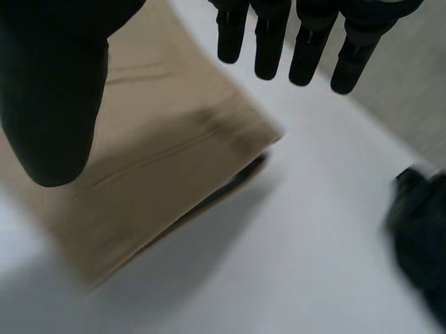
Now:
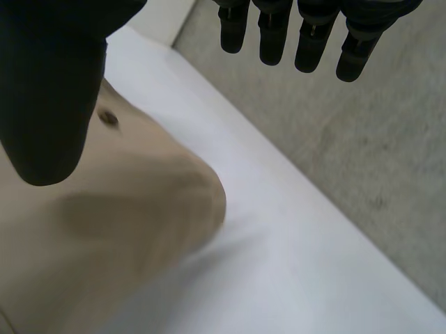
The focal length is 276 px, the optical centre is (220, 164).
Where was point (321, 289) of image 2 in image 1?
[290, 123]
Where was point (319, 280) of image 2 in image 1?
[289, 117]
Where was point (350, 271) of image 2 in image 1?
[322, 115]
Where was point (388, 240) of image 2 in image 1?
[367, 94]
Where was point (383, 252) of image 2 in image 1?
[362, 107]
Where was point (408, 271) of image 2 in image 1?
[384, 121]
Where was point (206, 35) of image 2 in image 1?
out of view
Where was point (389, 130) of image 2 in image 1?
out of view
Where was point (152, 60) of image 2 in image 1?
out of view
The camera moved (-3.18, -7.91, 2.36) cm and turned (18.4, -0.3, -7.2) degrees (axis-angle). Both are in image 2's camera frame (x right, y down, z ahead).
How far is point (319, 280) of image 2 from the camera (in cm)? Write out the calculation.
Same point in image 1: (289, 117)
Lens distortion: small
Without the rotation = (289, 117) rotated by (-18.4, 0.3, 7.2) degrees = (290, 215)
Shift in y = 215 - 280 = -65 px
Pixels from centre = 215 - 164 = 51 px
Depth = (focal length · move down - pixels from centre · move ahead) / shift = (276 · (-7.91) - 51 · 2.36) / (-65) = (-2183.16 - 120.36) / (-65) = -2303.52 / (-65) = 35.4 cm
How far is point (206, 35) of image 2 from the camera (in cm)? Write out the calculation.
Same point in image 1: out of view, so can't triangulate
Depth ≈ 85.5 cm
